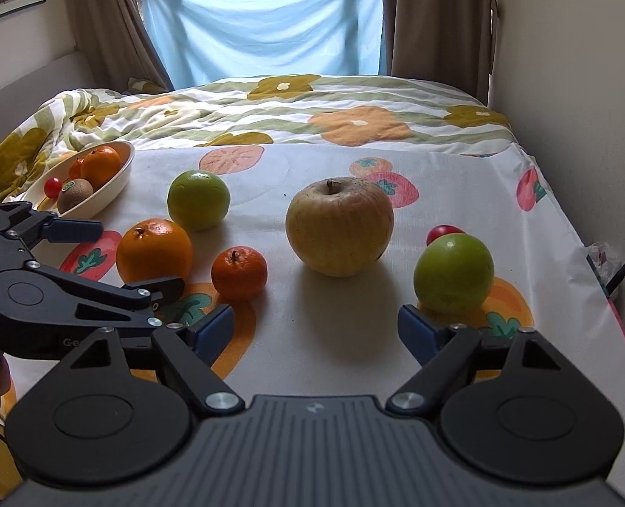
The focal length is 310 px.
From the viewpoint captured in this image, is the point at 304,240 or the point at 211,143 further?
the point at 211,143

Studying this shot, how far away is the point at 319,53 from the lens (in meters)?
1.353

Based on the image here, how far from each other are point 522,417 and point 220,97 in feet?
4.302

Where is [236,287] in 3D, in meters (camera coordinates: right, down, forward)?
(-0.049, 0.022, 0.202)

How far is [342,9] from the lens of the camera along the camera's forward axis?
1.186m

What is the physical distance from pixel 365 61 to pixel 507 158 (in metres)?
1.358

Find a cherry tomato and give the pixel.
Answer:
(443, 230)

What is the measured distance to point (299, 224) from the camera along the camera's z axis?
0.652 ft

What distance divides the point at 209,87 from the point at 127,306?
131.8 cm

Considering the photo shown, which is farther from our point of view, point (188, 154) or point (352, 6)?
point (352, 6)

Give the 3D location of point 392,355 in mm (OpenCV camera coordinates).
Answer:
(48, 62, 179)

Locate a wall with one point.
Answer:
[585,101]

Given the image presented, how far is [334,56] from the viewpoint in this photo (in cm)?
135.8

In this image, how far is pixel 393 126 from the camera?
81.1cm

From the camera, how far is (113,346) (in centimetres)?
7.2

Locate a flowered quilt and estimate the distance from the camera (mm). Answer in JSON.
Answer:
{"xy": [310, 110], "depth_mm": 921}

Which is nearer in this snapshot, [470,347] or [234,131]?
[470,347]

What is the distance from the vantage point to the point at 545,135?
76.8cm

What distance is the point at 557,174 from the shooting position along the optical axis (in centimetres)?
73.1

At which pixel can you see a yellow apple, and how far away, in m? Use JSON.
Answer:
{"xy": [339, 228], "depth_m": 0.188}

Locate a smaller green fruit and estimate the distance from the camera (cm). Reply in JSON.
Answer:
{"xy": [453, 273], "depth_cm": 17.1}

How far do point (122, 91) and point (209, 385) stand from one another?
2.021m
